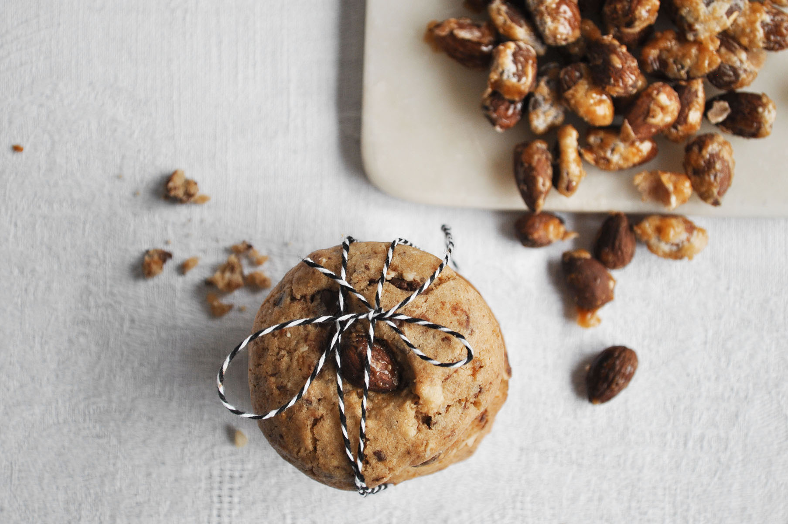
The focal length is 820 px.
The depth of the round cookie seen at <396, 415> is 8.5 inches.
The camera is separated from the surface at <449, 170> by 11.5 inches.
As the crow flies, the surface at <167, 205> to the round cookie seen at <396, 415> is 5.1 inches.
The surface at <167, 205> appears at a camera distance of 11.6 inches.
